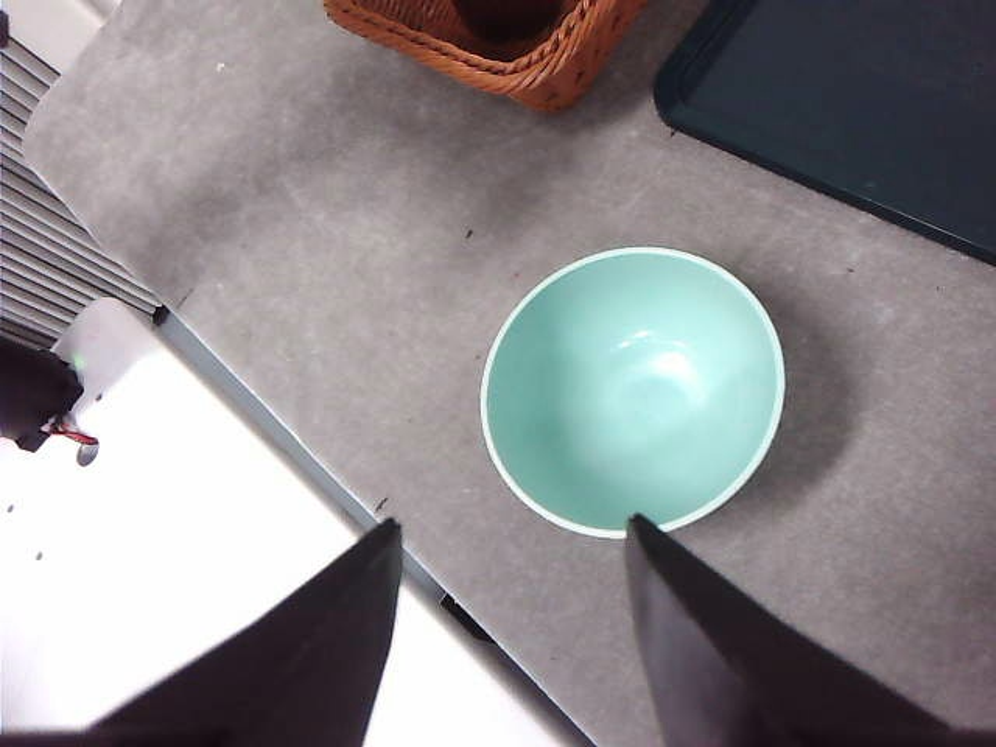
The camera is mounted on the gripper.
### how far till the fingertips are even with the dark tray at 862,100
That'd be 251 mm.

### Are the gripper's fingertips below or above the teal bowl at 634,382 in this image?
In the image, the gripper's fingertips are below the teal bowl at 634,382.

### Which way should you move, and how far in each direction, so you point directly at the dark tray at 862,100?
About 165 mm right and 71 mm up.

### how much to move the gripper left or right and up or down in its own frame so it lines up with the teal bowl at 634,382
Go 58 mm right and 52 mm down.

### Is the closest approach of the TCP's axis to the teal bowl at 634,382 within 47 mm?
no

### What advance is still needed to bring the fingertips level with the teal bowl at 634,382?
I'd say 201 mm.

